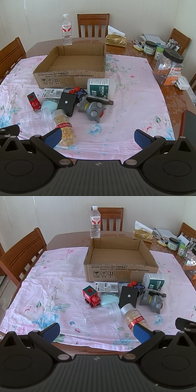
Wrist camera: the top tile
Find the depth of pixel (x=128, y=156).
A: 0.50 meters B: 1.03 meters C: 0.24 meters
C

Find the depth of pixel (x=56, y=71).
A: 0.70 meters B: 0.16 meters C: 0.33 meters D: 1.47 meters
C

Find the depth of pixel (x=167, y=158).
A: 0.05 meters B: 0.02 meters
A

